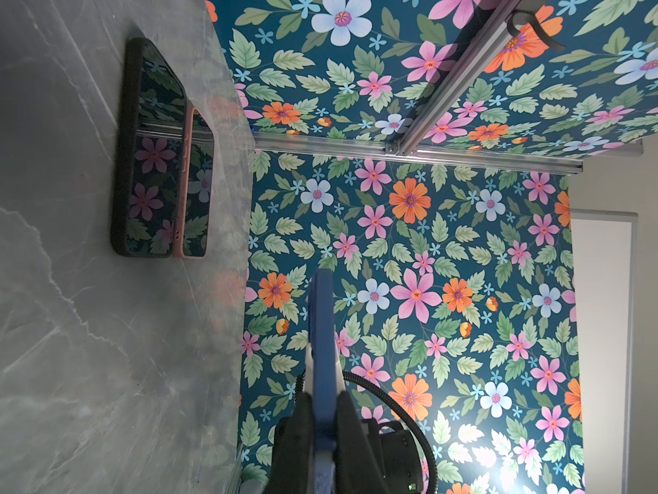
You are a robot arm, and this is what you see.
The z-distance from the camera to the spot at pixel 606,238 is 89.2 centimetres.
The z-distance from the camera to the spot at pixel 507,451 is 73.5 centimetres.
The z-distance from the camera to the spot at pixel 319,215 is 73.6 centimetres.
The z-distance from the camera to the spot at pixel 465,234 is 76.8 centimetres.
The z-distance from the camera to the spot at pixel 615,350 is 87.5 centimetres.
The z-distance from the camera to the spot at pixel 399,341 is 73.1 centimetres.
